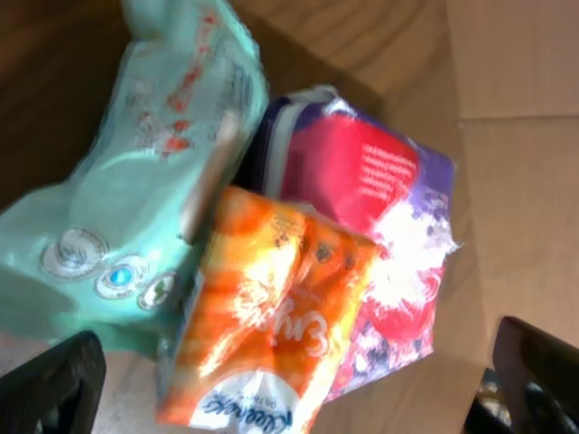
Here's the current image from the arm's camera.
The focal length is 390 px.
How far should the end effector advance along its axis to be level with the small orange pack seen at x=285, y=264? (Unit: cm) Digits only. 2.7
